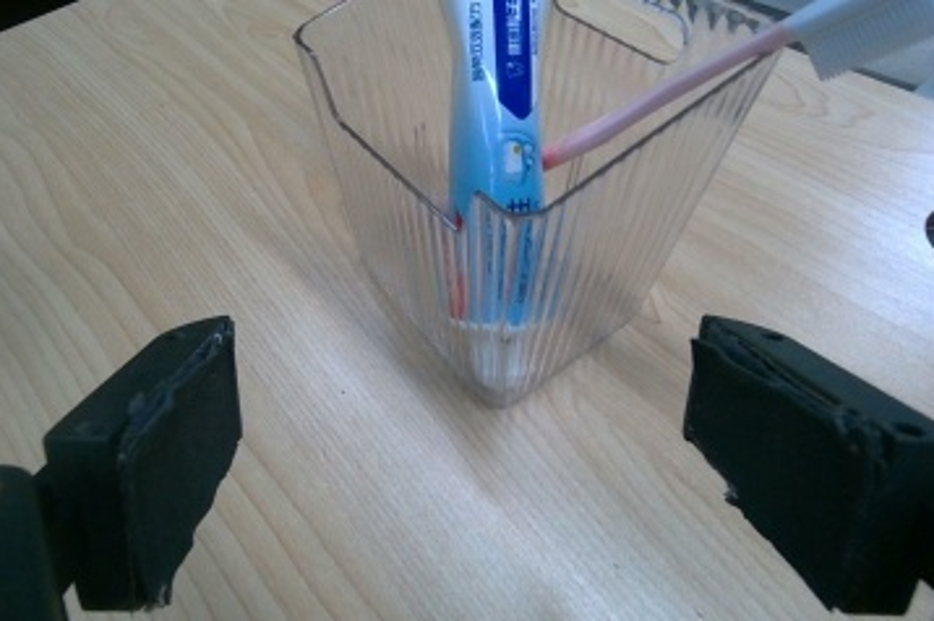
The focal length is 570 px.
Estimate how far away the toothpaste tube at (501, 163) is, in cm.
17.9
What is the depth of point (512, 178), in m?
0.173
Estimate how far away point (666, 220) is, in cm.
17.4
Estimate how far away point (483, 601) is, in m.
0.174
